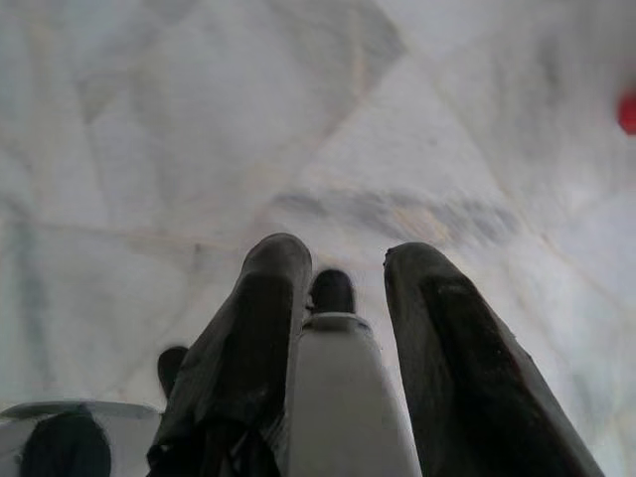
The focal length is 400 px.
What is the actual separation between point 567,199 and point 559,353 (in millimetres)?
246

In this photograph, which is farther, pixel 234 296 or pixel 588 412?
pixel 588 412

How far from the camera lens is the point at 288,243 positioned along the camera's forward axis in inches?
4.01

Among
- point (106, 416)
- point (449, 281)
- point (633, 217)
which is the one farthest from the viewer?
point (633, 217)

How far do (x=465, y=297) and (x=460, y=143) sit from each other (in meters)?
0.637

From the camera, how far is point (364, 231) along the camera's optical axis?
2.147 ft

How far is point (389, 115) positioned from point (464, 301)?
62.9cm

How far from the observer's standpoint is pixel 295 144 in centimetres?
66.2

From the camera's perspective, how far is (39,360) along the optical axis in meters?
0.684

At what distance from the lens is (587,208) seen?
63.8cm

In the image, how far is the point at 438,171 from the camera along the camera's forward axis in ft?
2.133

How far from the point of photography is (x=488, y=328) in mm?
63

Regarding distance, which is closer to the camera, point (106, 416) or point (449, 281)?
point (449, 281)

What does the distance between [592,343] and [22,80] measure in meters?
1.171

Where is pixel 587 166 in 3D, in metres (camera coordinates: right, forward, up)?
(0.433, 0.639, 0.110)

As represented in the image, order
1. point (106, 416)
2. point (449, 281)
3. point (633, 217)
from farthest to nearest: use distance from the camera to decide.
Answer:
1. point (633, 217)
2. point (106, 416)
3. point (449, 281)

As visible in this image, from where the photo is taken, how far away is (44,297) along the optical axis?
68.5 centimetres

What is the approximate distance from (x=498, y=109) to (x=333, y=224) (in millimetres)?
325

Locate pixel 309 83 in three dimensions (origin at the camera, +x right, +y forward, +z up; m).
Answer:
(-0.012, 0.662, 0.249)

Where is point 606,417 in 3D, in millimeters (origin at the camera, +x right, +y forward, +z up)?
(460, 637, -290)

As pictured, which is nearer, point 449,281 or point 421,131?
point 449,281

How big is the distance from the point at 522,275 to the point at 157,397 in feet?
2.068

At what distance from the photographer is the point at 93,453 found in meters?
0.290
